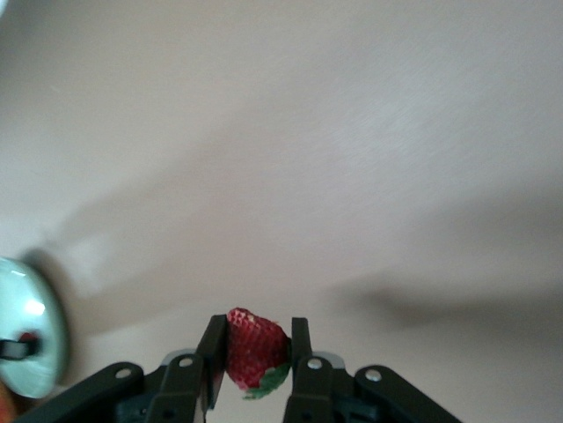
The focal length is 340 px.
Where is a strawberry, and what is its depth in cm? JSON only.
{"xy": [259, 345], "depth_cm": 14.1}
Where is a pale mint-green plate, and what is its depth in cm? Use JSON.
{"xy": [30, 307], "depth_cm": 48.5}
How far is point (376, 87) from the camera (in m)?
0.209
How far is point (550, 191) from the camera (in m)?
0.172
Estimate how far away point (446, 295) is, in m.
0.204
